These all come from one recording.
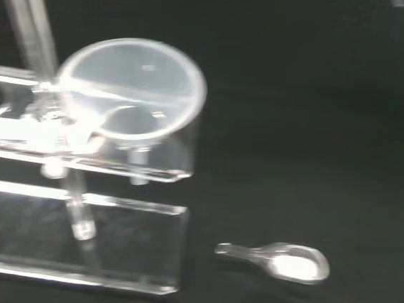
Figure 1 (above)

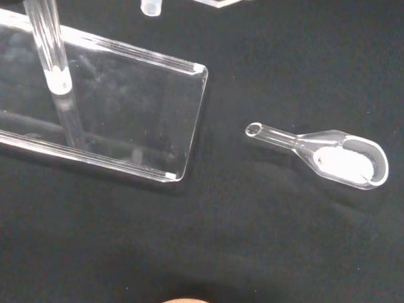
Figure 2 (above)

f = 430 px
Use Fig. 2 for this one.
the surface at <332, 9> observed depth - 381 millimetres
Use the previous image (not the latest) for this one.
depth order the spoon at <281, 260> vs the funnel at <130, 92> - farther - the spoon
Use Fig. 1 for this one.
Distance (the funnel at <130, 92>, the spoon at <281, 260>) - 237 millimetres
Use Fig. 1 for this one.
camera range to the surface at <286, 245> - 441 millimetres
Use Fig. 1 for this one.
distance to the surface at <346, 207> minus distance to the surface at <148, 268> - 73 millimetres
